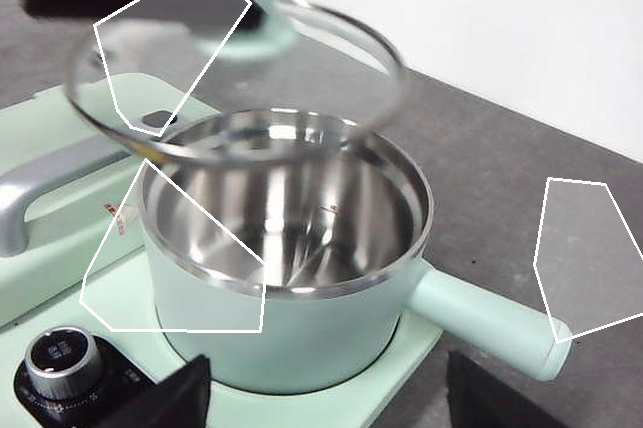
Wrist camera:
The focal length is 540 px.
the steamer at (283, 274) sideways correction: 2.9 centimetres to the left
